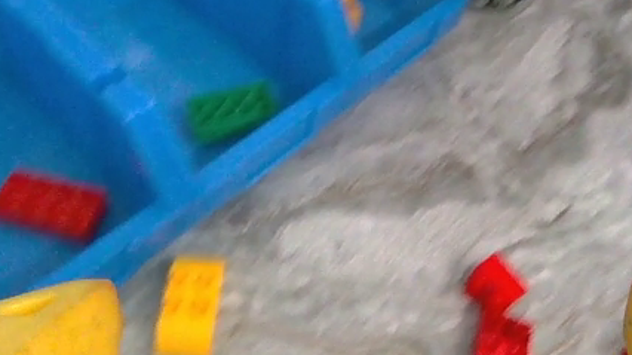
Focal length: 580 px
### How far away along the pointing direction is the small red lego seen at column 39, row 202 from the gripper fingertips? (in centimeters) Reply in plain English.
To be level with the small red lego seen at column 39, row 202, the gripper must still advance 23.3 cm.

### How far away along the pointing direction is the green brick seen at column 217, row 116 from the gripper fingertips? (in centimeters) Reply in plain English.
To be level with the green brick seen at column 217, row 116, the gripper must still advance 31.5 cm.

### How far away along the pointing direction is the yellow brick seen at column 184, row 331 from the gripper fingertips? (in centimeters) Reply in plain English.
To be level with the yellow brick seen at column 184, row 331, the gripper must still advance 17.4 cm.

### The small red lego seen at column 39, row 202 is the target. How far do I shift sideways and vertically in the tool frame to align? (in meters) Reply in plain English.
The alignment correction needed for the small red lego seen at column 39, row 202 in the gripper frame is 0.211 m to the left and 0.153 m down.

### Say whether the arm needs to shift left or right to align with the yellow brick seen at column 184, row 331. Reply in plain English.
To reach the yellow brick seen at column 184, row 331, the hand has to go left.

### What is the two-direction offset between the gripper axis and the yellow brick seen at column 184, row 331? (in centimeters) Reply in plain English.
In the tool frame, pointing the fingers straight at the yellow brick seen at column 184, row 331 calls for a shift of 10.7 cm to the left and 20.0 cm down.

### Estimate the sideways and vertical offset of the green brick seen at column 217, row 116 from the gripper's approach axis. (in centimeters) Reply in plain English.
The sideways and vertical offset from the gripper's axis to the green brick seen at column 217, row 116 is 11.3 cm to the left and 13.3 cm down.

